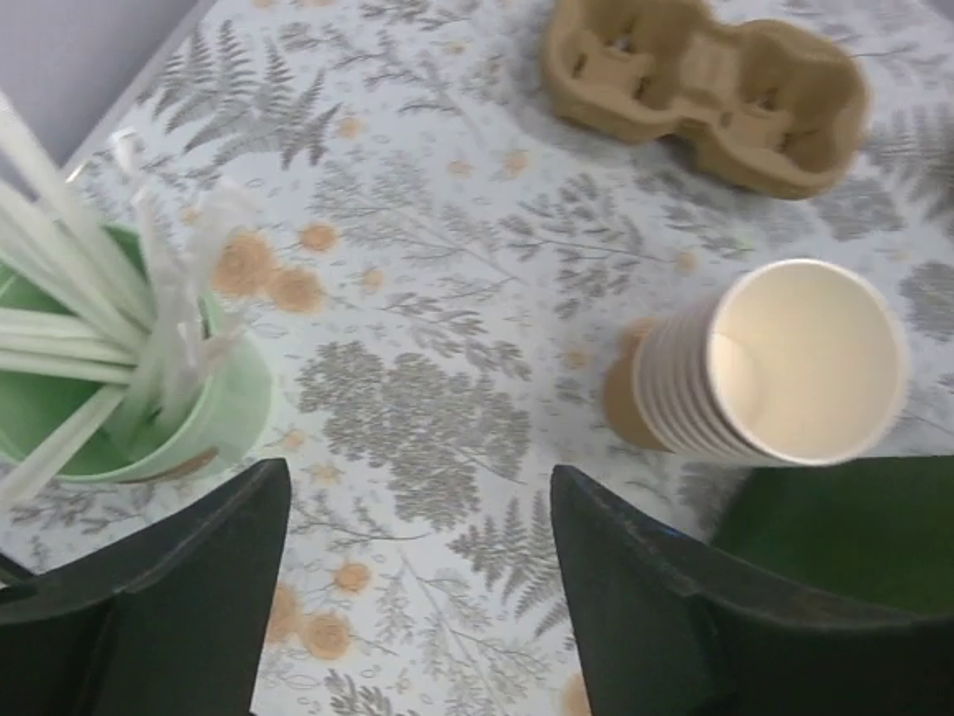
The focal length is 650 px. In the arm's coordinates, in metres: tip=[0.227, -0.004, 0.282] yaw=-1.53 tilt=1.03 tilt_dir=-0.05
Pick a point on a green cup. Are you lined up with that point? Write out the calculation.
Green cup: pixel (12, 411)
Where the gripper would land if lowered vertically: (364, 489)
Gap right in the image ≈ -0.157 m
Gap up in the image ≈ 0.031 m
Image right, in the arm's axes = (cos(yaw), sin(yaw)) = (cos(-1.53), sin(-1.53)) = (0.041, -0.999)
Image up, in the arm's axes = (-sin(yaw), cos(yaw)) = (0.999, 0.041)
Move = gap right × image right + gap up × image up = -0.157 × (0.041, -0.999) + 0.031 × (0.999, 0.041) = (0.025, 0.158) m
Goal = tip + move = (0.227, -0.004) + (0.025, 0.158) = (0.252, 0.154) m
Distance to move = √(0.025² + 0.158²) = 0.160 m
Lined up (within 0.02 m)? 0.160 ≥ 0.02, so no
